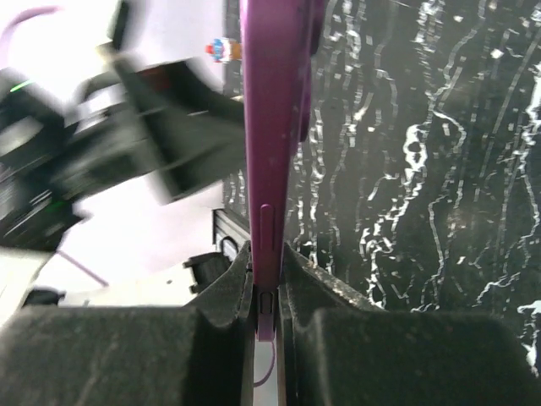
Prompt: Which of the two, the spot at pixel (421,276) or the spot at pixel (237,370), is further from the camera?
Response: spot at pixel (421,276)

Prompt: Which has the larger distance to the camera, the spot at pixel (146,56) or the spot at pixel (476,29)?
Response: spot at pixel (146,56)

Prompt: What's the straight distance from the spot at pixel (146,13) over to the spot at pixel (476,29) (inches)? Leave out the unit.
Response: 26.0

